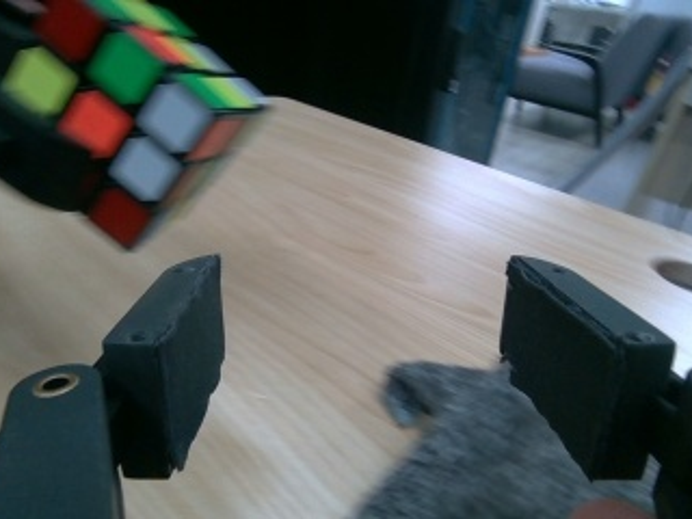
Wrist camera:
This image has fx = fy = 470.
**quick check: the spot at (453, 264) or the spot at (243, 113) closer to cam?**
The spot at (243, 113).

**Depth of the spot at (494, 61) minus depth of the spot at (42, 184), in mm? Roughly is fine.**
1649 mm.

**Please report the distance between the lens and the spot at (628, 256). Give it in mm. Roughly is fine.**
373 mm.

